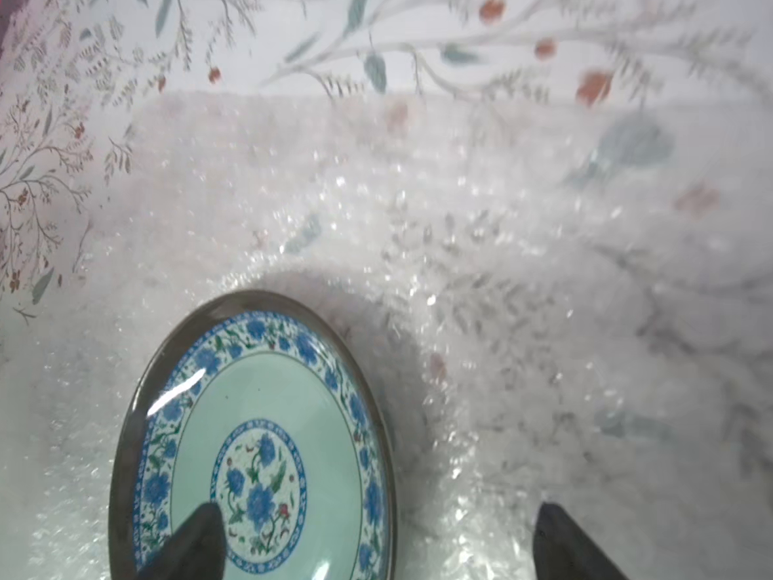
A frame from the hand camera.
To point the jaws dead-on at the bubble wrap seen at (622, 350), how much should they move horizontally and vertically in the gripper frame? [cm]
Right 7.2 centimetres, up 1.2 centimetres
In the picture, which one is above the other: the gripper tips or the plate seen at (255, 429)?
The plate seen at (255, 429)
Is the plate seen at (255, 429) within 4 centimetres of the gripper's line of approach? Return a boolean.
False
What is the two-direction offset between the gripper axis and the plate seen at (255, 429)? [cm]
Left 5.5 centimetres, down 5.0 centimetres
